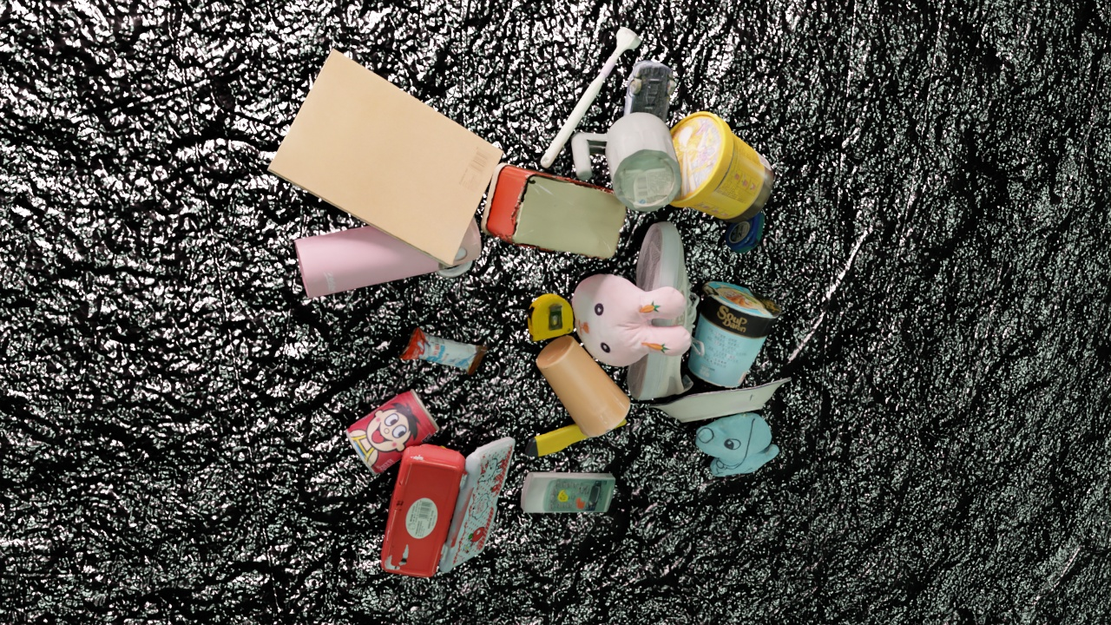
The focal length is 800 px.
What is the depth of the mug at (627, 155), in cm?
92.8
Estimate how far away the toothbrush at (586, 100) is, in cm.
95.1
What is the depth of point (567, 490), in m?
1.101
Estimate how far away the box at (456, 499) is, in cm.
99.2
